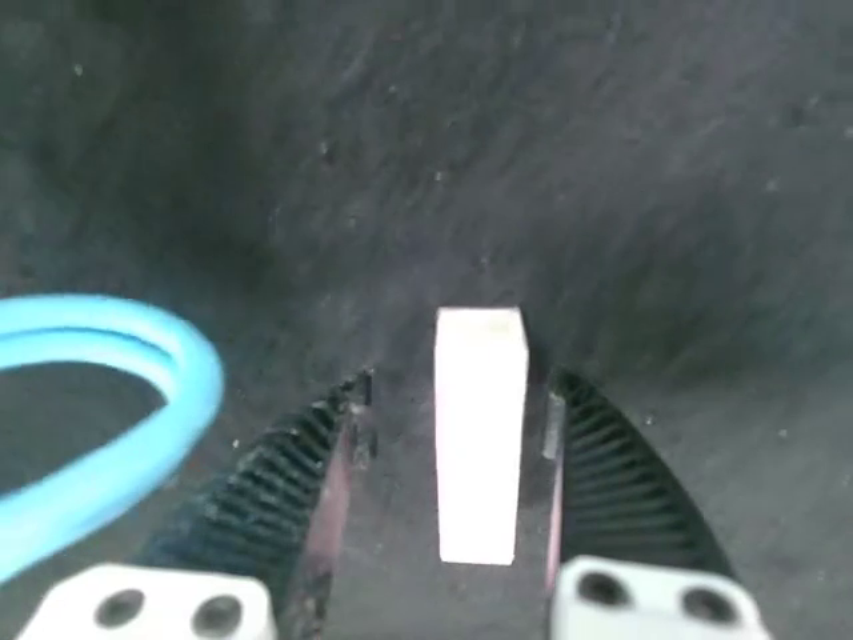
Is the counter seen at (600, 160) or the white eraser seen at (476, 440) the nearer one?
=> the counter
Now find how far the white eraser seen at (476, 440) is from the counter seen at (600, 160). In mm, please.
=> Just about 61 millimeters.
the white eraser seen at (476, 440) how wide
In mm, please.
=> Something like 18 millimeters.
